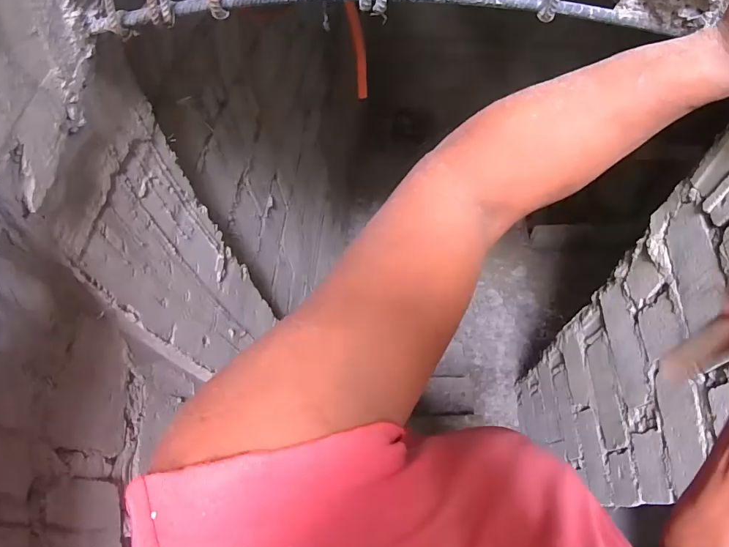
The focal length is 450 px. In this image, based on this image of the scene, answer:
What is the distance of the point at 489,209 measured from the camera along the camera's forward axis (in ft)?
0.91

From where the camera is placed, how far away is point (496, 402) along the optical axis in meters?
2.58

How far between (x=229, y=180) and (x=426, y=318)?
97.7 cm

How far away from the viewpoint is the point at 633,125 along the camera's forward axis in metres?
0.25

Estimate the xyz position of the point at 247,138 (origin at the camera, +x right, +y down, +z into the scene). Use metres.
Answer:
(-0.335, -0.354, 1.165)

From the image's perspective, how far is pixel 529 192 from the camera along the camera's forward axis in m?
0.28

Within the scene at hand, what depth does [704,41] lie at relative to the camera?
0.21 metres

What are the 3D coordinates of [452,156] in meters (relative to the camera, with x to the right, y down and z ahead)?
(0.055, -0.075, 0.278)

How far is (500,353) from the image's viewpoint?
271.3 cm

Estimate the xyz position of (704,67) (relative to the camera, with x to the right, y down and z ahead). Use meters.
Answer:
(0.218, -0.138, 0.209)

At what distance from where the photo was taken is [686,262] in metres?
0.84

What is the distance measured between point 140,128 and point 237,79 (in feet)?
1.73

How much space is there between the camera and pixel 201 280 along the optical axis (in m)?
0.87

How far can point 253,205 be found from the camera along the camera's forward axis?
126.6 centimetres
